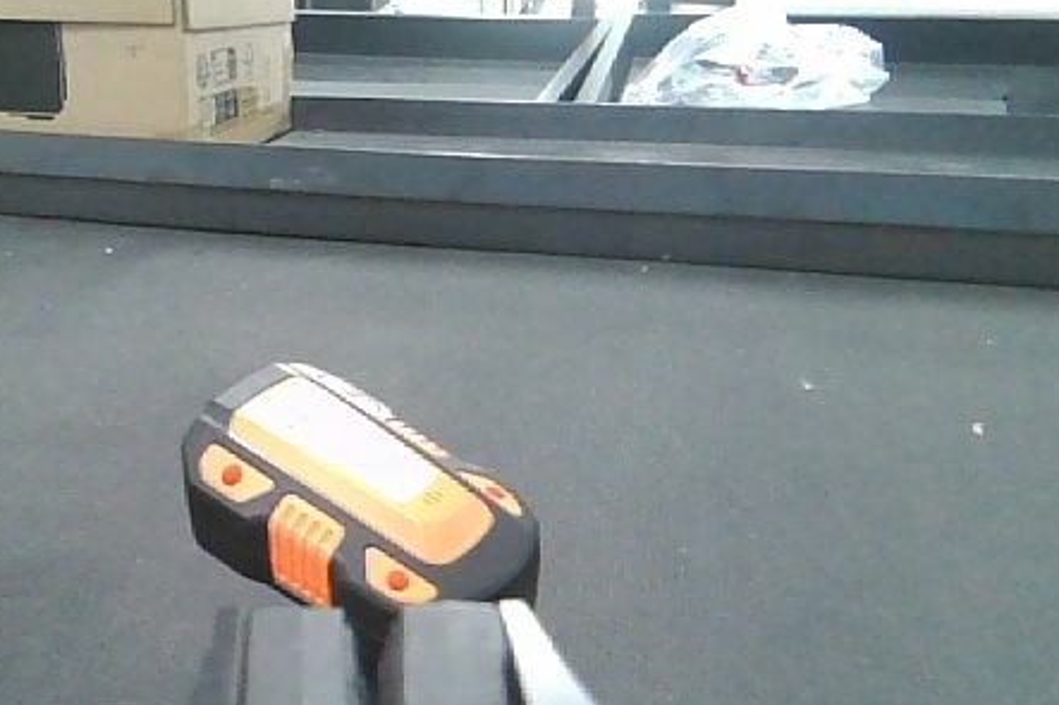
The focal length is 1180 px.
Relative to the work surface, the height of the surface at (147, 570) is 0.000 meters.
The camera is 0.363 meters above the work surface.
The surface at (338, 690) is 0.293 meters above the work surface.
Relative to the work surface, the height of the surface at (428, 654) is 0.291 meters.
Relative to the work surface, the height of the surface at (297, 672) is 0.293 meters.
